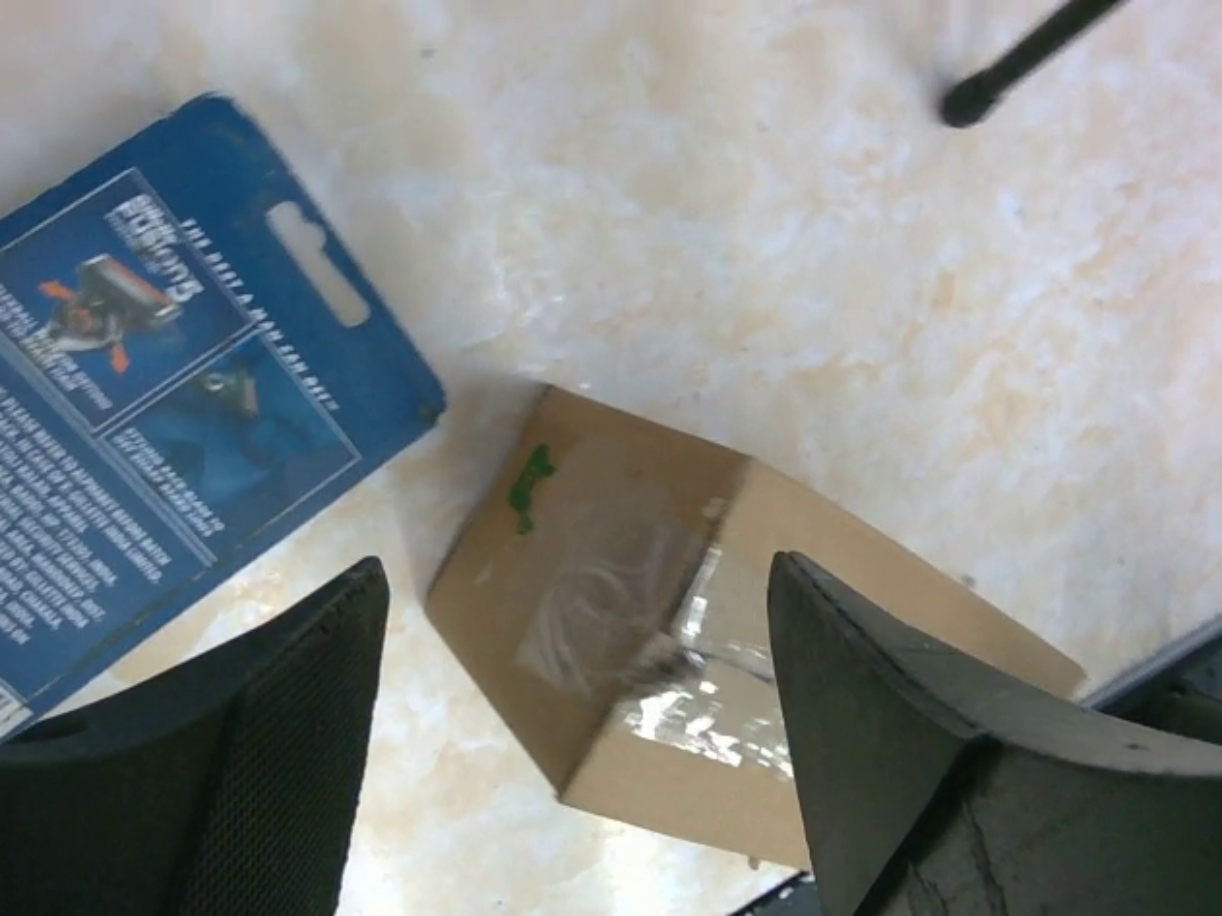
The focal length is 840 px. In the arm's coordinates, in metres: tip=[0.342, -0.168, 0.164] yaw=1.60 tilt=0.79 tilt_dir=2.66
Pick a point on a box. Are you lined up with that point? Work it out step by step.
Box: at (70, 425)
Spot straight below the gripper: (412, 462)
Offset right in the picture ≈ -0.087 m
Offset up in the picture ≈ 0.017 m
Picture right, in the arm's axes = (cos(yaw), sin(yaw)) = (cos(1.60), sin(1.60)) = (-0.029, 1.000)
Picture up, in the arm's axes = (-sin(yaw), cos(yaw)) = (-1.000, -0.029)
Move = offset right × picture right + offset up × picture up = -0.087 × (-0.029, 1.000) + 0.017 × (-1.000, -0.029) = (-0.014, -0.087) m
Target = tip + move = (0.342, -0.168) + (-0.014, -0.087) = (0.328, -0.255) m
Length of the move = √((-0.014)² + (-0.087)²) = 0.088 m
Lined up (within 0.02 m)? 0.088 ≥ 0.02, so no
